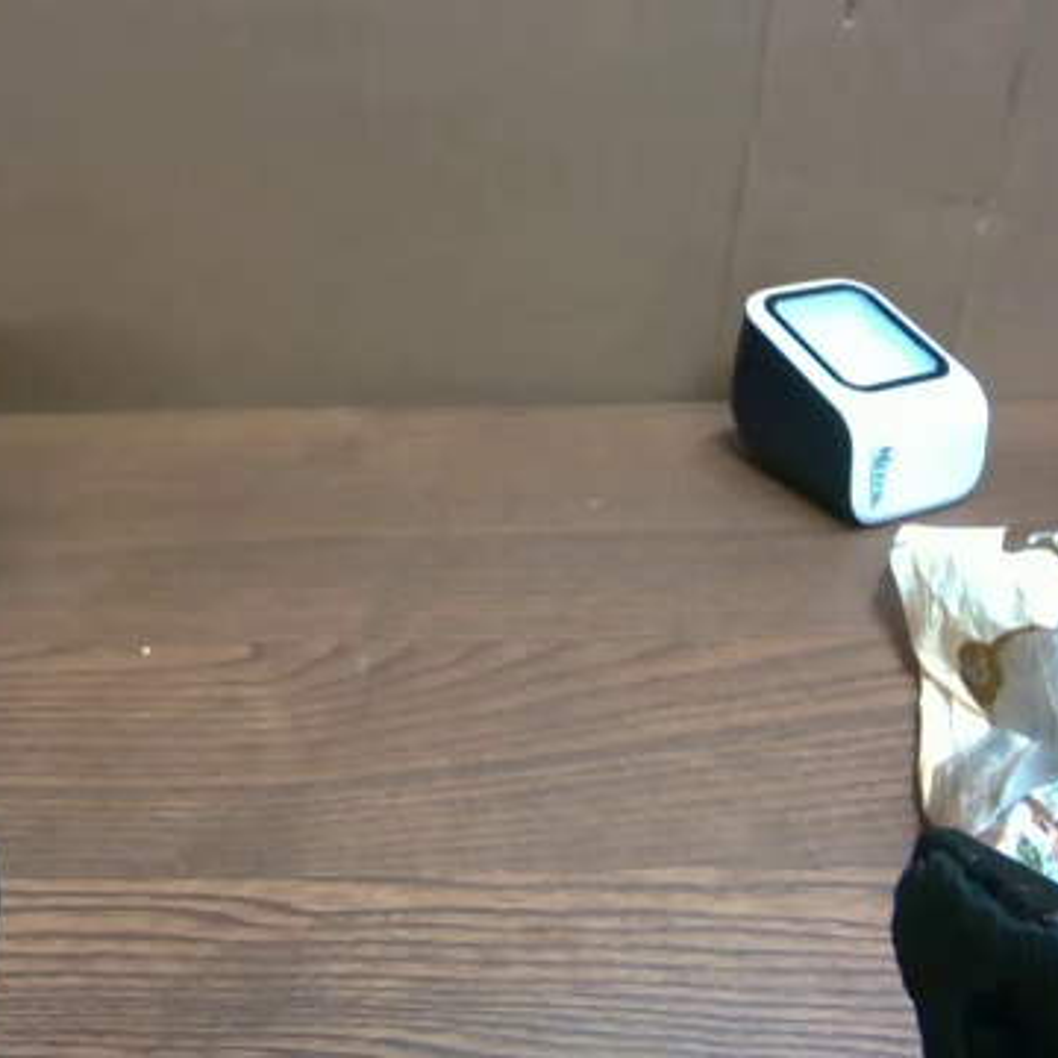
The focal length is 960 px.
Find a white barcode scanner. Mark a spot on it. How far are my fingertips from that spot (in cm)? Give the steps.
Where the fingertips would meet: at (425, 868), depth ≈ 9.5 cm
White barcode scanner: at (859, 407), depth ≈ 45.8 cm
Forward = object depth - fingertip depth = 45.8 - 9.5 = 36.3 cm
Right of the fingertips ≈ 20.5 cm
Down from the fingertips ≈ -9.3 cm
Distance = sqrt(forward^2 + right^2 + down^2) = sqrt(36.3^2 + 20.5^2 + (-9.3)^2) = 42.7 cm
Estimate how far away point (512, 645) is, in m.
0.402
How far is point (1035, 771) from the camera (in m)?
0.286
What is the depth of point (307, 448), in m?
0.573
